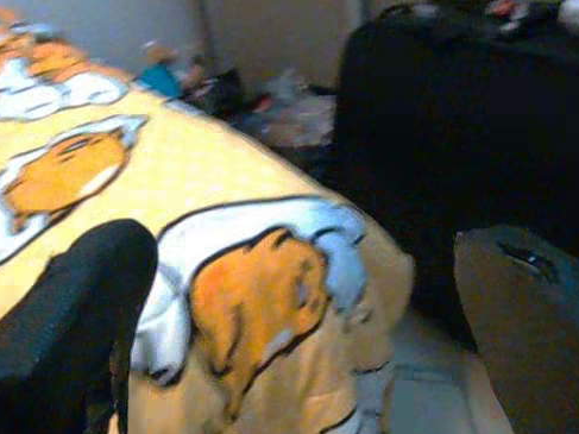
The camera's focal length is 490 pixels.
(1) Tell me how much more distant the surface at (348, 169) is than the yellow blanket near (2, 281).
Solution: ~56.8 cm.
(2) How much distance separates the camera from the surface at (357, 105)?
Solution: ~86.6 cm.
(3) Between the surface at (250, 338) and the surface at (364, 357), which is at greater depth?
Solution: The surface at (364, 357).
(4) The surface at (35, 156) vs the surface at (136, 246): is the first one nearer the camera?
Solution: Nope.
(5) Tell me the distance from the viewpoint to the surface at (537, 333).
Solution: ~7.4 cm.
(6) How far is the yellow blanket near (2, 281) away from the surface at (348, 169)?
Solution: ~68.2 cm.
